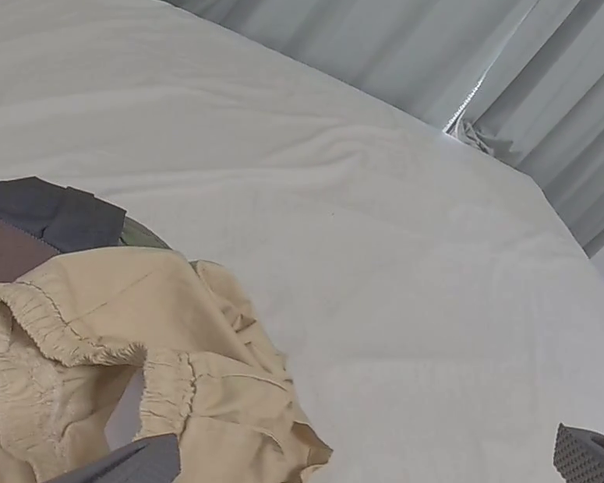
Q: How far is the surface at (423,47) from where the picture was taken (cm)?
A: It's about 118.2 cm away.
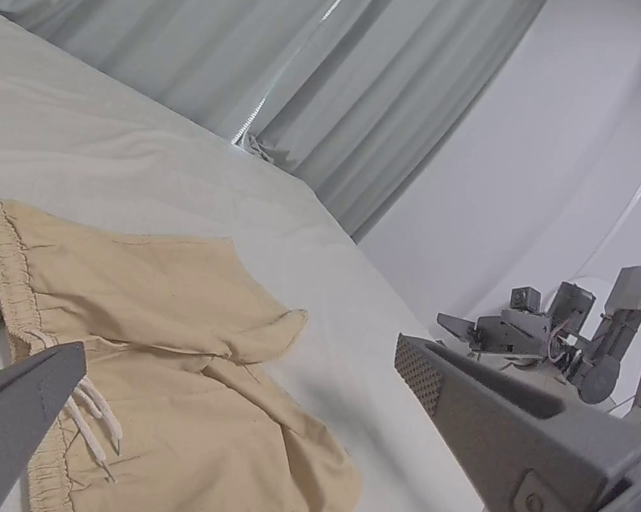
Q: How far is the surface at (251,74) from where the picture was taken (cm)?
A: It's about 117.9 cm away.
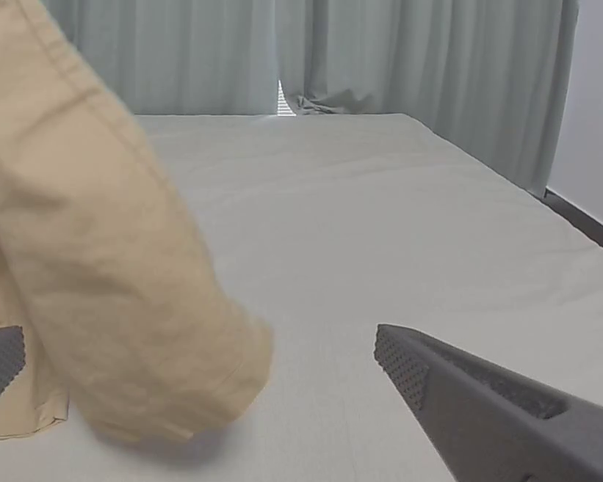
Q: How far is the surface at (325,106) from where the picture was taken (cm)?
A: It's about 144.1 cm away.
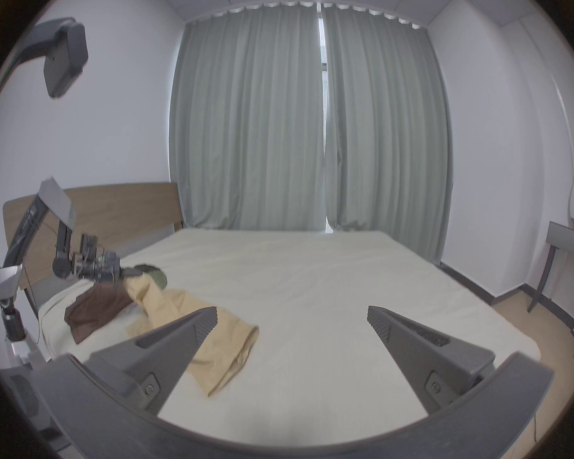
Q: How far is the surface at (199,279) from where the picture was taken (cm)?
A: It's about 67.9 cm away.
